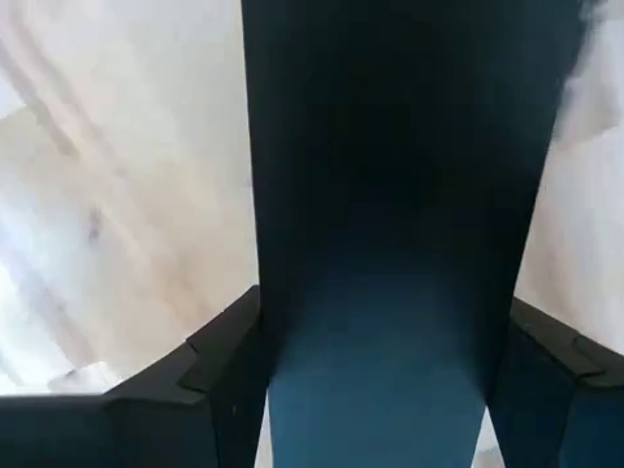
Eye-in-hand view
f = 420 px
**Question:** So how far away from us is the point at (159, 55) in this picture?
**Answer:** About 14.3 centimeters

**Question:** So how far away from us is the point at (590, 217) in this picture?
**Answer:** About 14.6 centimeters

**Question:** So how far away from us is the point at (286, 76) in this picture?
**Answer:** About 6.6 centimeters

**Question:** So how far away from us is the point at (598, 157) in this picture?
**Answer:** About 14.0 centimeters

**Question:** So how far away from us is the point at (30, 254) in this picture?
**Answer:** About 17.8 centimeters

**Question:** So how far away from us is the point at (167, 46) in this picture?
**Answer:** About 14.2 centimeters

